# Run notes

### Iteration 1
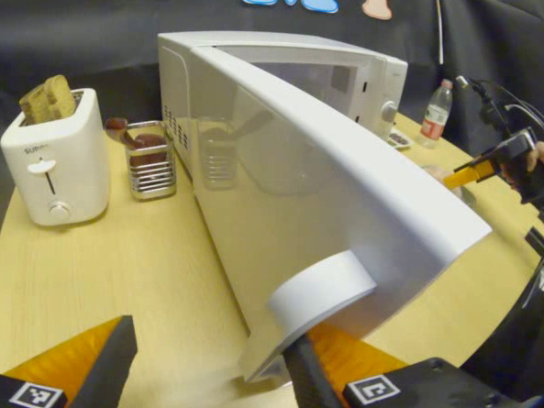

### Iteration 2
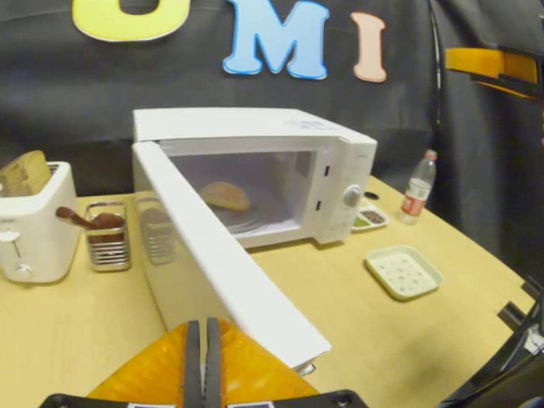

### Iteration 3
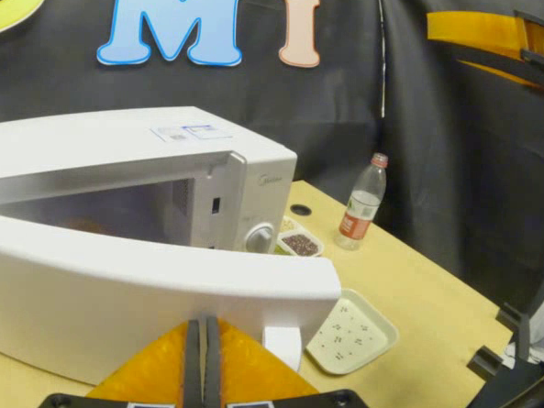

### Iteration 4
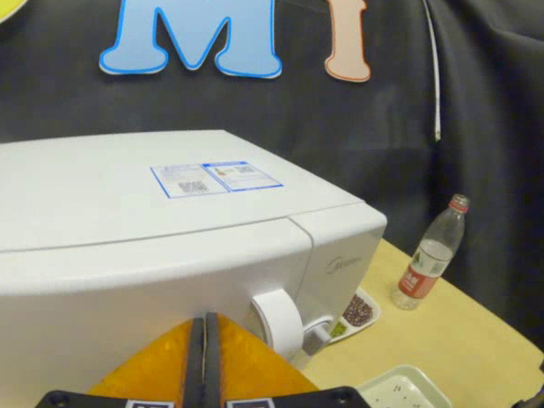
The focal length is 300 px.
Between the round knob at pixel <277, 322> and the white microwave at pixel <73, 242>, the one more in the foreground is the white microwave.
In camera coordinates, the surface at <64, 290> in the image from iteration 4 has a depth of 9 cm.
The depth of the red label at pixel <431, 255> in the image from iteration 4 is 42 cm.
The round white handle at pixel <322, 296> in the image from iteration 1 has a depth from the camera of 11 cm.
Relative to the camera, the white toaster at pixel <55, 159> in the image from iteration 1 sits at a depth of 30 cm.
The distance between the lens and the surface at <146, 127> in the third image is 36 cm.
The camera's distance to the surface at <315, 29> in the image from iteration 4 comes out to 56 cm.
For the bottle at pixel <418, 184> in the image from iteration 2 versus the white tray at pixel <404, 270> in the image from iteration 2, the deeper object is the bottle.
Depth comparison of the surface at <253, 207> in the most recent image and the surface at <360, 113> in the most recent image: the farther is the surface at <360, 113> in the most recent image.
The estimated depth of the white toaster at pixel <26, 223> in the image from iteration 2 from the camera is 32 cm.
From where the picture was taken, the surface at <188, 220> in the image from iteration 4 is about 16 cm away.
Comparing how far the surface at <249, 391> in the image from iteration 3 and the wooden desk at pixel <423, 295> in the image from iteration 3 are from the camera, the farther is the wooden desk at pixel <423, 295> in the image from iteration 3.
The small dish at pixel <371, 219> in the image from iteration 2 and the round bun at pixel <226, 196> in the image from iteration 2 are 41 cm apart.
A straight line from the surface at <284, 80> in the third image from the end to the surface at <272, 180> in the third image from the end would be 39 cm long.
